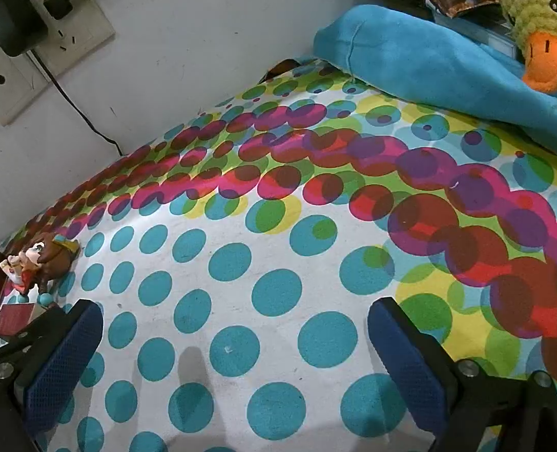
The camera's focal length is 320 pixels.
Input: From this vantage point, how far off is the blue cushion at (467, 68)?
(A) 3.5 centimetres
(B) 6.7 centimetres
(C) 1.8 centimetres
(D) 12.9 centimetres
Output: D
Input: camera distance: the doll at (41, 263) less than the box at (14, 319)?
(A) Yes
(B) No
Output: B
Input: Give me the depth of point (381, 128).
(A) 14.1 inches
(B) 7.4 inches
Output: B
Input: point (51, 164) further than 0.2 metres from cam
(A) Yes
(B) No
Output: A
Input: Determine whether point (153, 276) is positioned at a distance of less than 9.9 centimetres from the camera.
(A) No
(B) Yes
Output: A
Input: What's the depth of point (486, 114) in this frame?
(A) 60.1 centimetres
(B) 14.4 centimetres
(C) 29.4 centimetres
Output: B
